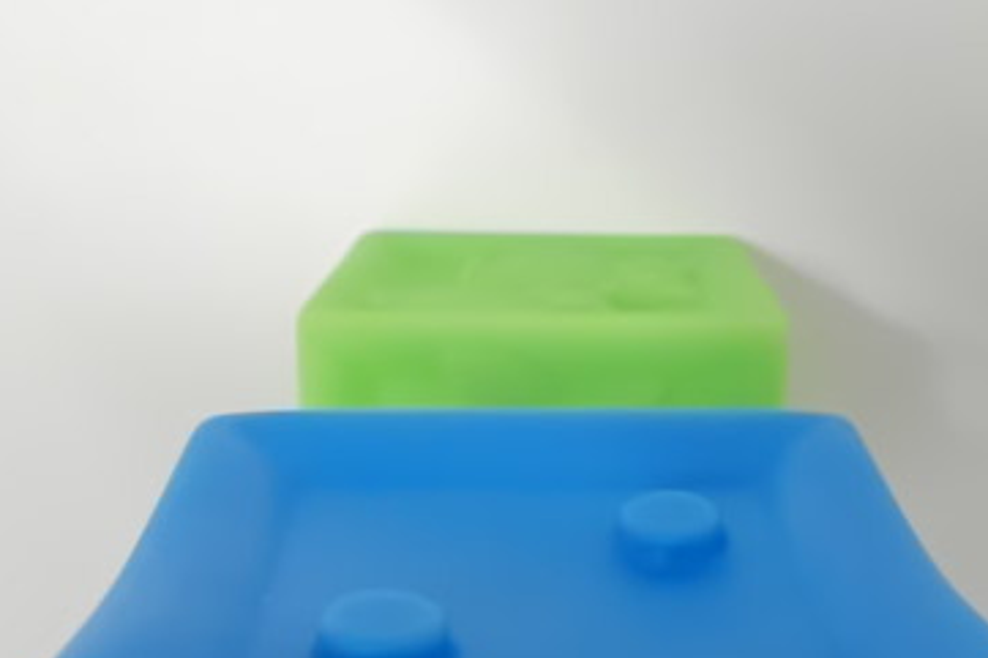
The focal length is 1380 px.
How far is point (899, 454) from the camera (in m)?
0.206
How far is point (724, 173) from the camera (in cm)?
19.4
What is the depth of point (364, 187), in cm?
19.5
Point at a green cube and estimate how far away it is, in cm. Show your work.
Location: (427, 315)
Opposite edges: (301, 319), (784, 319)
Size in pixels = 784 - 301 = 483 px
True size ≈ 5.2 cm
Distance = focal length × true size / size in pixels = 1380 × 5.2 / 483 = 14.9 cm
